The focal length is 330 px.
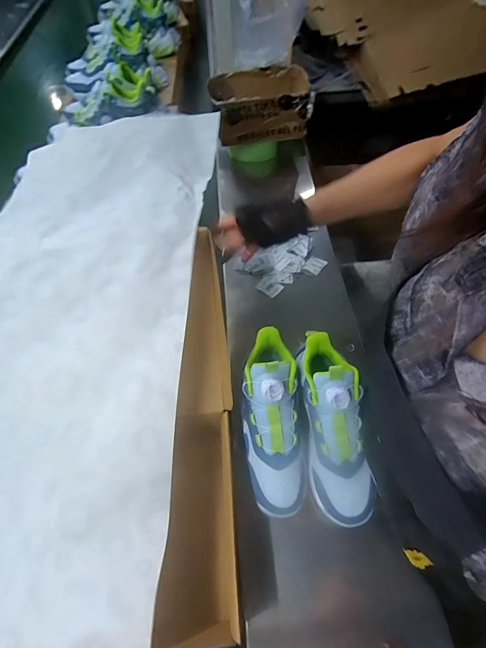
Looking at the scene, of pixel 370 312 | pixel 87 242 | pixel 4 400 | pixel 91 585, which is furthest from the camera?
pixel 370 312

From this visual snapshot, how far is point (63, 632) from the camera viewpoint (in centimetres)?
31.2

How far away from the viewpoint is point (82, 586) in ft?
1.088

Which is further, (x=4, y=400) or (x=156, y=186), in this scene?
(x=156, y=186)

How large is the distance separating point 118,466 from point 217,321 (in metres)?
0.218

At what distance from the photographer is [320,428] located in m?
0.411

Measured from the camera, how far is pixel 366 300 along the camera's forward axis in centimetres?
92.3

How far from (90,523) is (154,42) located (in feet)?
4.139

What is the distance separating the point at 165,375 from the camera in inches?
15.03

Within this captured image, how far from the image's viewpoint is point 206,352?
0.458 meters

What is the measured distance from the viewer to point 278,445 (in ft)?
1.364

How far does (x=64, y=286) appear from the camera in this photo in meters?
0.424

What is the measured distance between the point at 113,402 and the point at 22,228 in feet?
0.881

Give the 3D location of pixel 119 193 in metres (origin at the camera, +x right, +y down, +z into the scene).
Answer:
(-0.177, -0.187, 0.480)

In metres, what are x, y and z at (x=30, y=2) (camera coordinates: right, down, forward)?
(-1.143, -1.723, 1.830)

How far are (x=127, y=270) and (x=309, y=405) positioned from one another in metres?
0.294

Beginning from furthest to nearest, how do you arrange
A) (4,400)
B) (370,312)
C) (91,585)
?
(370,312) > (4,400) > (91,585)

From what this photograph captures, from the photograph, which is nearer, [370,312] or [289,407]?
[289,407]

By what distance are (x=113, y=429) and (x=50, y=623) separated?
0.620ft

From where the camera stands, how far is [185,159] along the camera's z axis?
53.4 centimetres

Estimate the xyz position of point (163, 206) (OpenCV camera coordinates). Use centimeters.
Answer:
(-11.4, -16.7, 47.5)

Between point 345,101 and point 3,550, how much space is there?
137.6 cm
